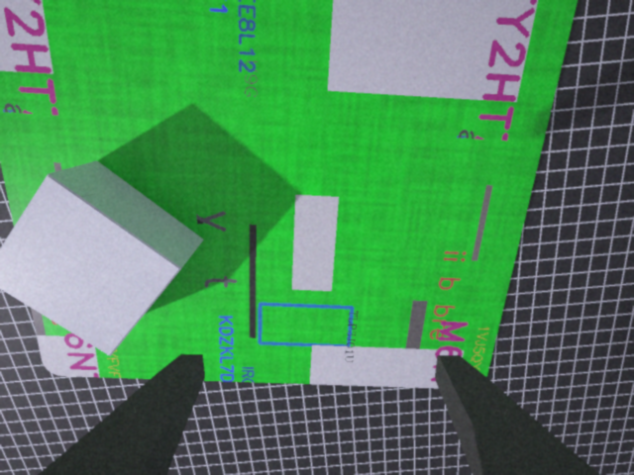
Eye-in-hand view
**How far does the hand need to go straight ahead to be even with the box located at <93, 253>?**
For the fingertips to be even with the box, the arm must advance 0.062 metres.

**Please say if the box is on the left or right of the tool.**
Aligning the TCP with the box requires a shift to the left.

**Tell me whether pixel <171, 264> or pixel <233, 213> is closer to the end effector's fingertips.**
Comparing distances from the fingertips to pixel <171, 264> and to pixel <233, 213>, the shorter one belongs to pixel <171, 264>.

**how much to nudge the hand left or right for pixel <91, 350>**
With respect to the gripper tips, the lateral displacement of pixel <91, 350> is 0.153 metres to the left.

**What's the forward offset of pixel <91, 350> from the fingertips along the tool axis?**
Looking down the gripper's axis, the fingertips are behind pixel <91, 350> by 0.105 metres.

